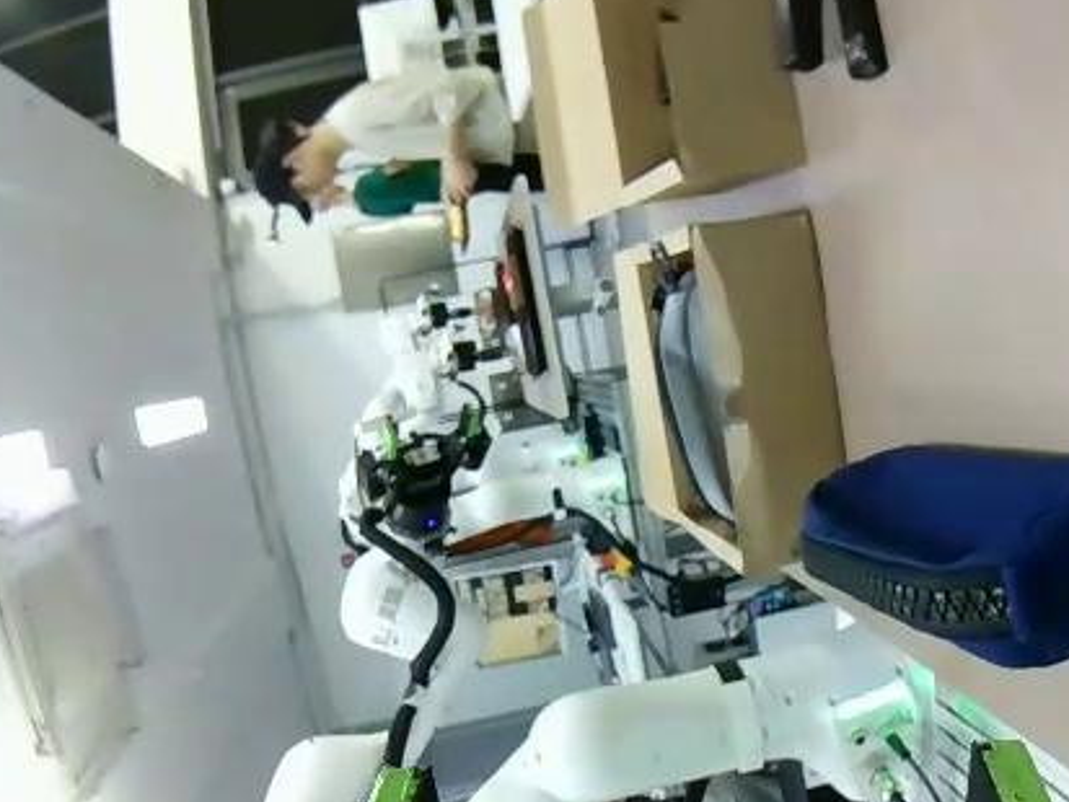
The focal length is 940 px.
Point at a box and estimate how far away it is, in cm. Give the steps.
Location: (757, 267)
Edges: (711, 225), (754, 572)
Span in pixels = sqrt((754 - 711)^2 + (572 - 225)^2) = 350 px
Physical span: about 23.8 cm
Distance from the camera = focal length * physical span / span in pixels = 940 * 23.8 / 350 = 63.9 cm
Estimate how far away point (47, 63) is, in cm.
419.7
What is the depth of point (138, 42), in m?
4.352
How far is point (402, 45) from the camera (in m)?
4.716
